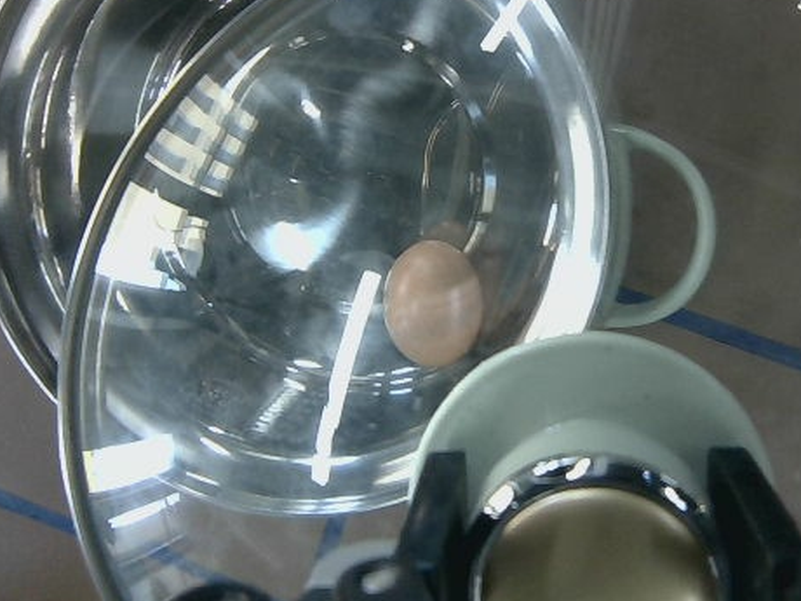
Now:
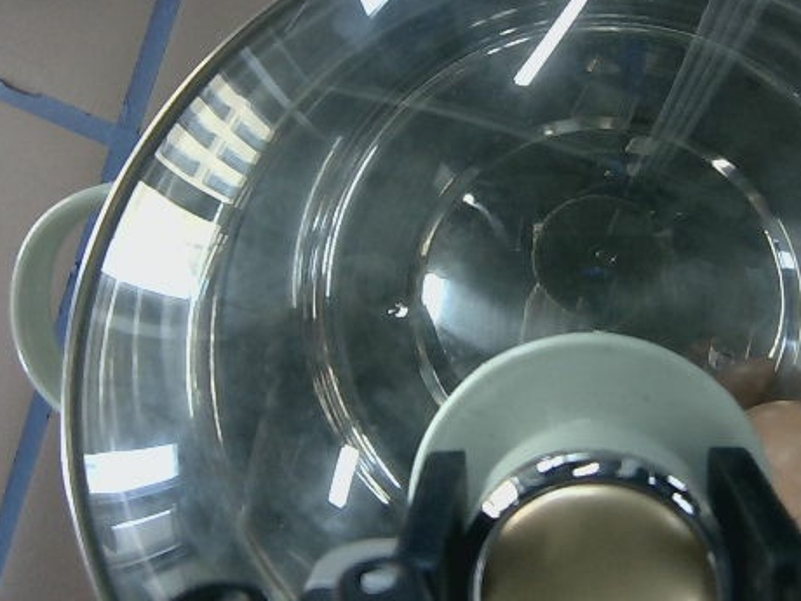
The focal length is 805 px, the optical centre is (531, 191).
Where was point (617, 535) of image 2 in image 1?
moved
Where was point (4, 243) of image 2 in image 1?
out of view
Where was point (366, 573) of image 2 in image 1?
on the gripper
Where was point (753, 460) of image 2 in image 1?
on the gripper
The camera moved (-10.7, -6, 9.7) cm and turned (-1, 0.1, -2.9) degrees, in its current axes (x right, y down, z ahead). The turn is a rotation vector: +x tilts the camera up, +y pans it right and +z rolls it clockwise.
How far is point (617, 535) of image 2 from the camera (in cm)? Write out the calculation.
Same point in image 1: it moved, so can't triangulate
Depth by eye ≈ 12.5 cm
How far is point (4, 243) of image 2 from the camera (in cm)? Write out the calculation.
Same point in image 1: out of view, so can't triangulate
Depth by eye ≈ 34.4 cm
